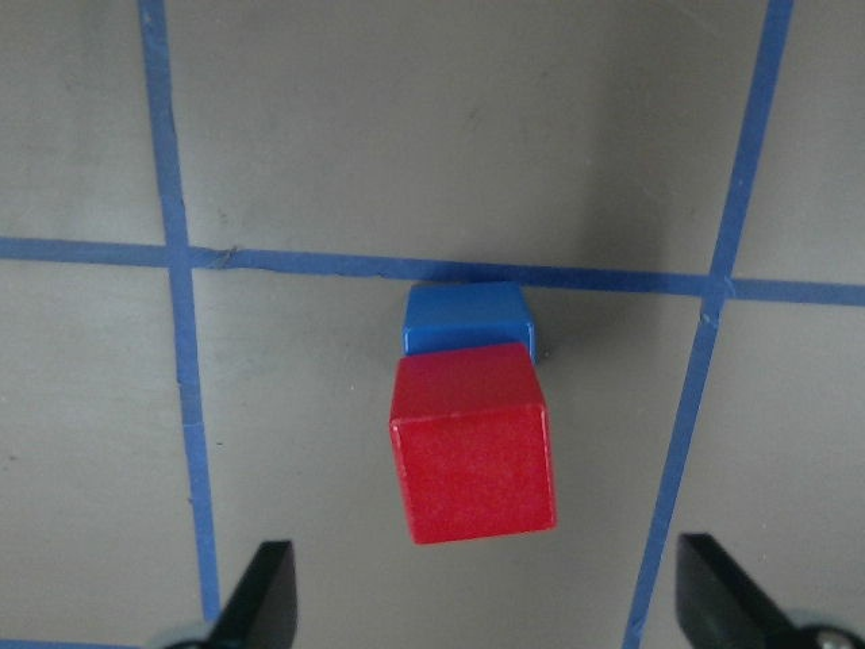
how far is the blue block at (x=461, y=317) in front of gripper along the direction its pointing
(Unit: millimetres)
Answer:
Approximately 83 mm.
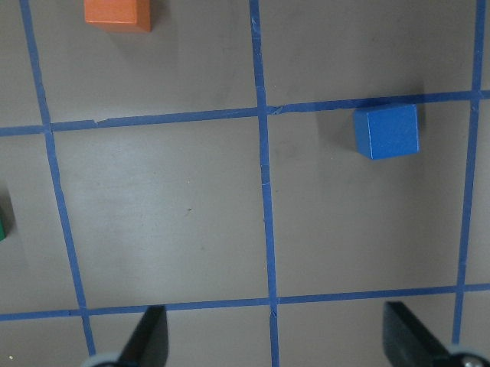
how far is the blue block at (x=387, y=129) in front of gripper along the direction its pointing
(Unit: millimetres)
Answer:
Approximately 201 mm.
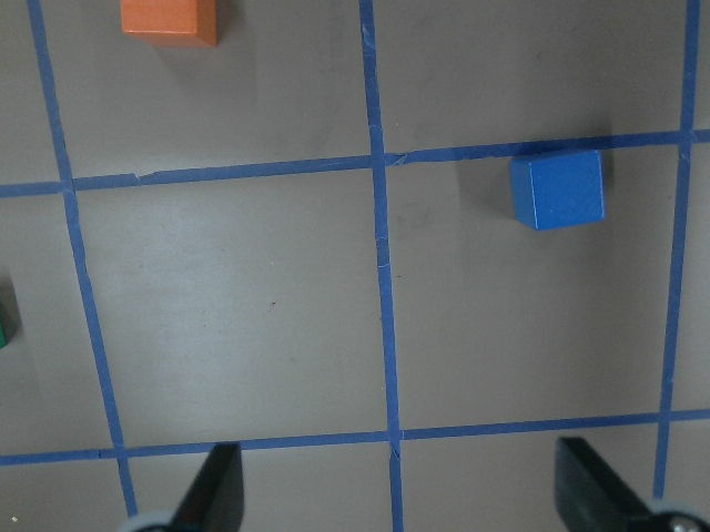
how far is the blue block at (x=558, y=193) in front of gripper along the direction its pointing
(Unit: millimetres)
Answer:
Approximately 203 mm.
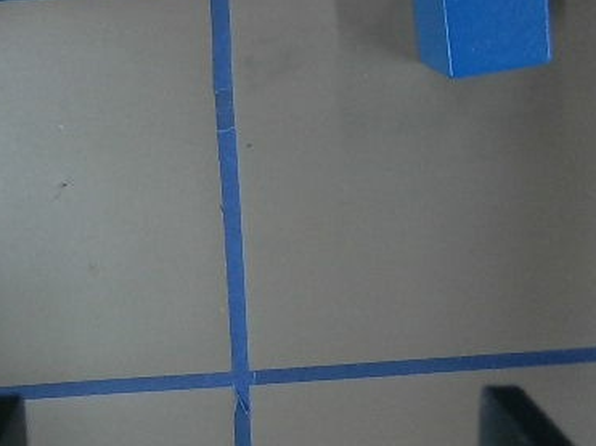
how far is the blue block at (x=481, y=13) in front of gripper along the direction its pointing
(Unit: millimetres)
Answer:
Approximately 196 mm.
